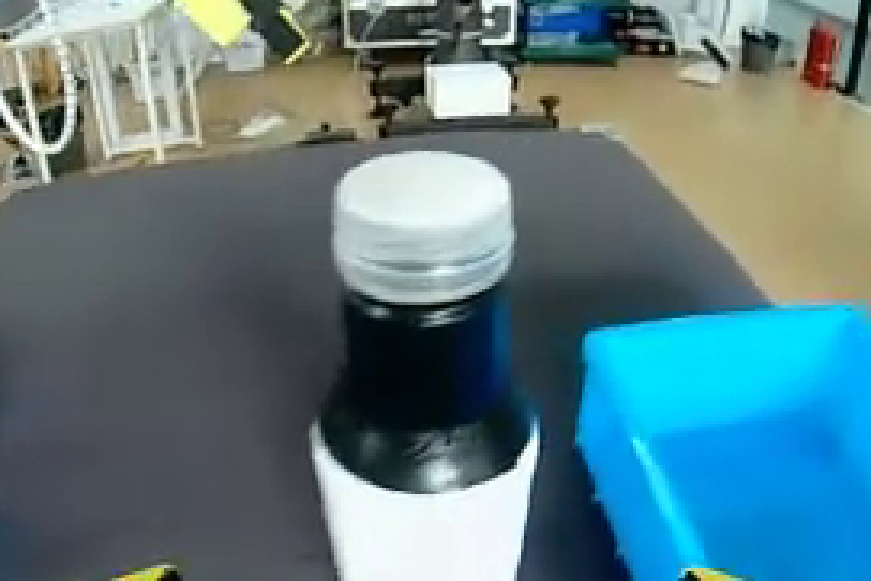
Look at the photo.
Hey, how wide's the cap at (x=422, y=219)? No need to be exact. About 38 mm.
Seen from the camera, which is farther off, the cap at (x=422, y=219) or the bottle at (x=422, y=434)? The bottle.
